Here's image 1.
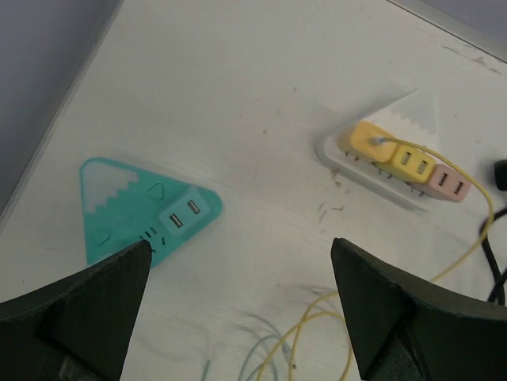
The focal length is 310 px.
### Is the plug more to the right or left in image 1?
right

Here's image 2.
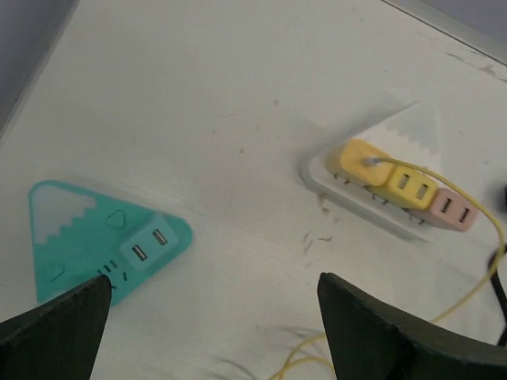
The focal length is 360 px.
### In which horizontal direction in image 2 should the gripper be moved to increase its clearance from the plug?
left

